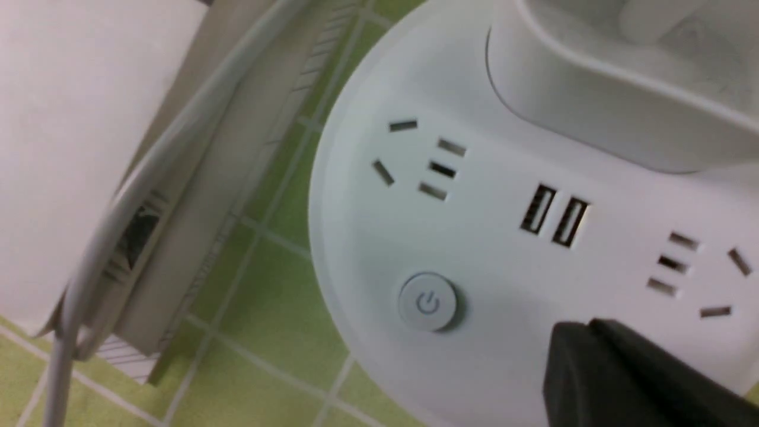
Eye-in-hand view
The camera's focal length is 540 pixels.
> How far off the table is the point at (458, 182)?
Its height is 3.0cm.
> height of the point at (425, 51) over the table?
It's 2.8cm up.
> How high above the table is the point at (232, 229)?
Its height is 0.0cm.
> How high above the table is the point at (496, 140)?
Its height is 3.0cm.
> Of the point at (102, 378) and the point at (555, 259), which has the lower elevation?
The point at (102, 378) is lower.
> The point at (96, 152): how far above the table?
It's 3.8cm up.
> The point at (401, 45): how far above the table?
It's 2.6cm up.
